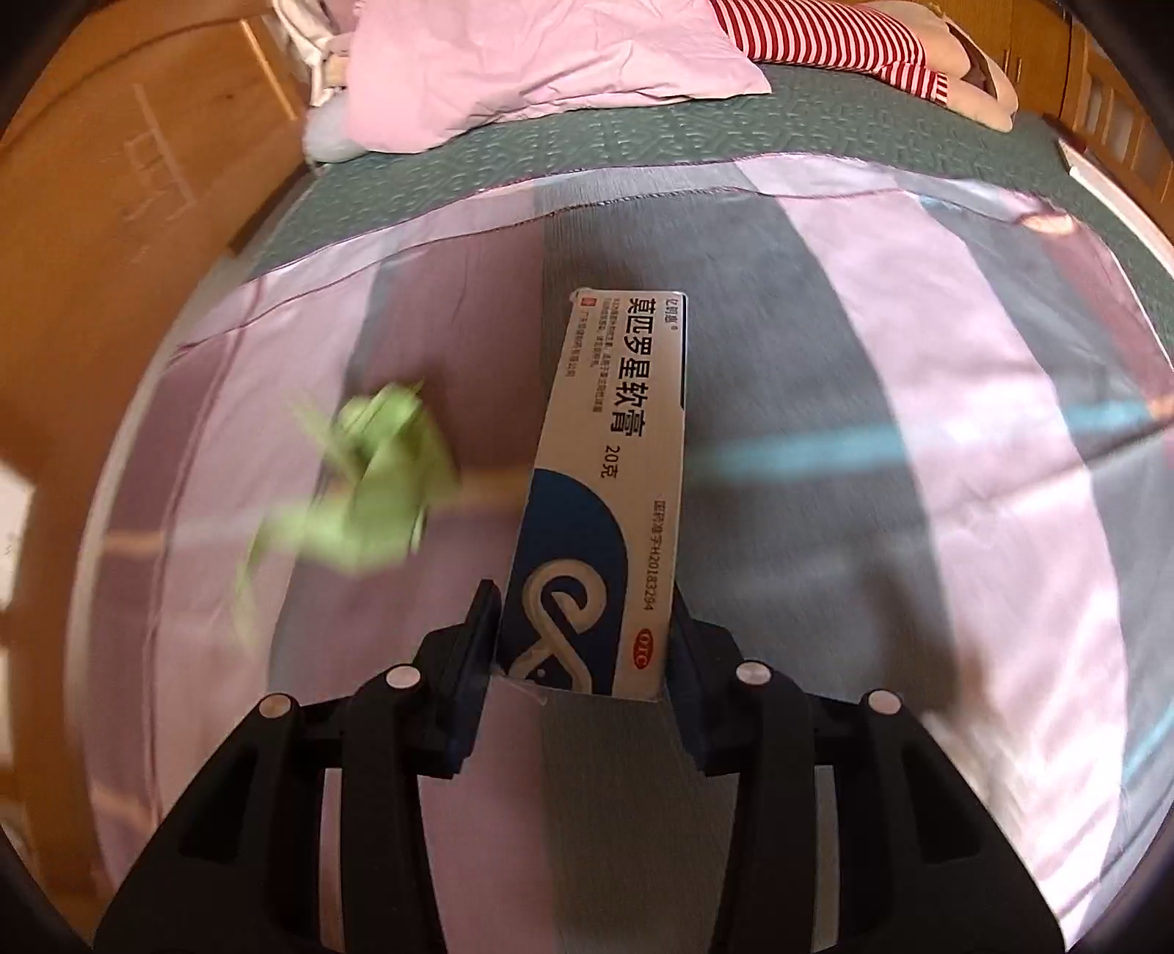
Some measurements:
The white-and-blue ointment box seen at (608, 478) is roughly 3.8 cm across.
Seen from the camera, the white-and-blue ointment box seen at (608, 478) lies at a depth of 11.1 cm.
